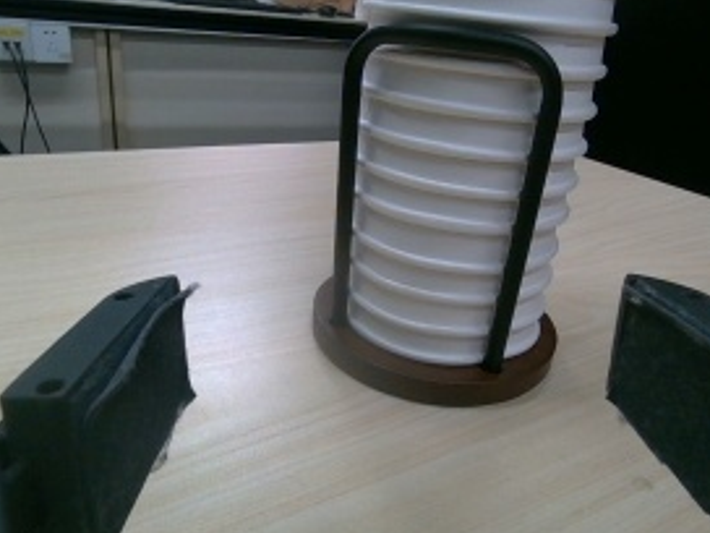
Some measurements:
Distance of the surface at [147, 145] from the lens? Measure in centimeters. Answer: Somewhere near 156.2 cm.
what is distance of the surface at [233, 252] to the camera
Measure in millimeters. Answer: About 323 mm.
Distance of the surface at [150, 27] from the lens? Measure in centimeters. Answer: About 134.5 cm from the camera.
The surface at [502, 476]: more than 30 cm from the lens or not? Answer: No
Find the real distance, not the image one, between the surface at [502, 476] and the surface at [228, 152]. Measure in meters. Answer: approx 0.409 m
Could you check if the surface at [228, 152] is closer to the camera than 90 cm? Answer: Yes
